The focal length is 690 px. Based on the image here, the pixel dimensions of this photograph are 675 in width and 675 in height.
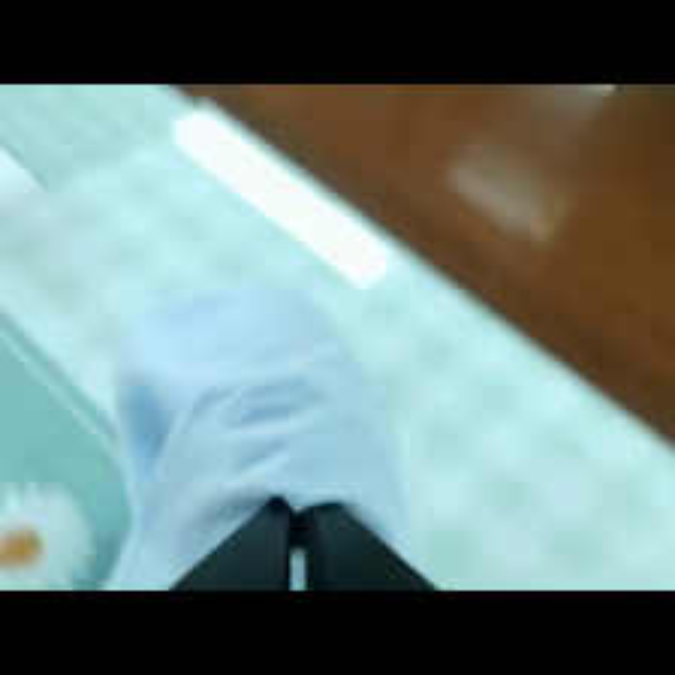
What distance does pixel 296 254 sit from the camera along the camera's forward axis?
0.779 m

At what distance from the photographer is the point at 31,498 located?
2.037 feet

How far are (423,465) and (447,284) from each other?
0.726ft

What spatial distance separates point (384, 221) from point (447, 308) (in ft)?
0.450

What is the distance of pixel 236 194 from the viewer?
820mm

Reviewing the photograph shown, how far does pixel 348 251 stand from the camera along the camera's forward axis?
0.783m

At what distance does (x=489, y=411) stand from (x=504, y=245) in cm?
21.7

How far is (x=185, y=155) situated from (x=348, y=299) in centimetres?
28.7

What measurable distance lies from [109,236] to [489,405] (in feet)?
1.489

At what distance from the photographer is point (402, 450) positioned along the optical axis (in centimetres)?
66.0

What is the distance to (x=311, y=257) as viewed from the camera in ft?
2.547

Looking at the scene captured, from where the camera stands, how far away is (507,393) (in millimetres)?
697

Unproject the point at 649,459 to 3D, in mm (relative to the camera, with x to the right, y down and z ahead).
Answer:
(342, 81, 665)

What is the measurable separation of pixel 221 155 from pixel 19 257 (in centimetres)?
27.1

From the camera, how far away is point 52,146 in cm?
84.7

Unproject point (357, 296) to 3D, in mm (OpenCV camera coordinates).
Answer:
(70, -85, 752)

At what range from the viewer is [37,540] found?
603mm

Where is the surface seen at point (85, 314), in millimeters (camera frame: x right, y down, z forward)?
(-219, -64, 729)
